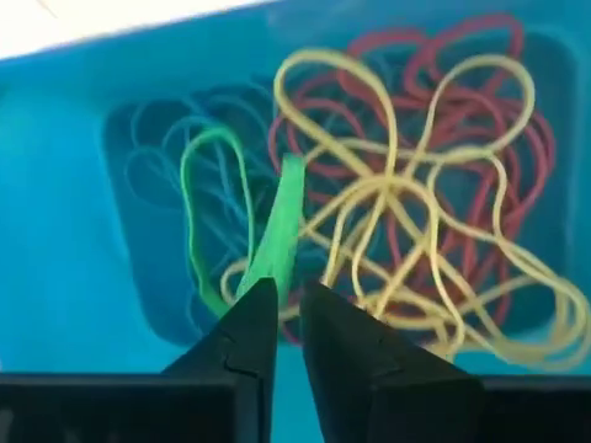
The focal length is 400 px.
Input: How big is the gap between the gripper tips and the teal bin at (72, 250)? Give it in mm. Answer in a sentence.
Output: The fingertips are 83 millimetres from the teal bin at (72, 250).
